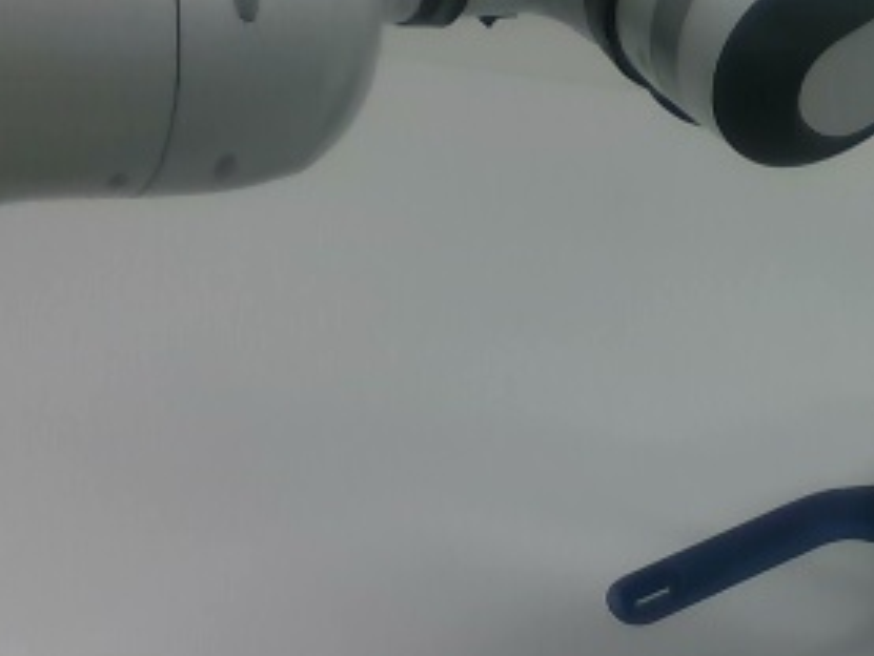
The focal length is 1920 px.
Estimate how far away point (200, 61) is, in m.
0.563
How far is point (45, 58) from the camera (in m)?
0.543
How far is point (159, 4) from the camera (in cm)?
55.8
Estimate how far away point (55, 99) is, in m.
0.549
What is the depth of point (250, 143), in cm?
58.9
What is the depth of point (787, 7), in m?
0.698
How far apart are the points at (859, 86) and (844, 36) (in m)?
0.026
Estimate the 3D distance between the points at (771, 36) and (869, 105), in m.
0.053
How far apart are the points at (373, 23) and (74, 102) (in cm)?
10.3
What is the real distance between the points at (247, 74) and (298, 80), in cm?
1.8
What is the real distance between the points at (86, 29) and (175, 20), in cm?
2.6
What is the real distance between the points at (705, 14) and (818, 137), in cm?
6.4
